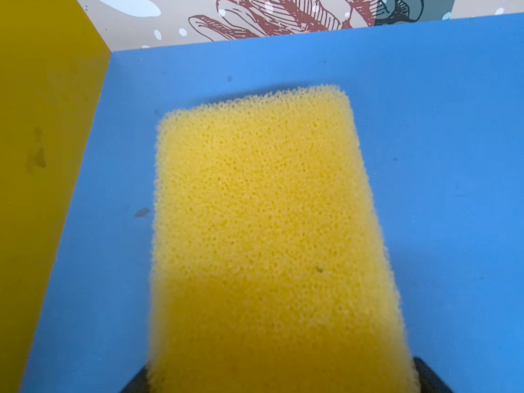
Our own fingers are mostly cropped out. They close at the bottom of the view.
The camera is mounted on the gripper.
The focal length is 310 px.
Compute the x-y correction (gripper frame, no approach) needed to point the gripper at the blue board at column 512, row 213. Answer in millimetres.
86 mm to the right, then 30 mm up.
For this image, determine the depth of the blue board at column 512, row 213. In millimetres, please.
116 mm.
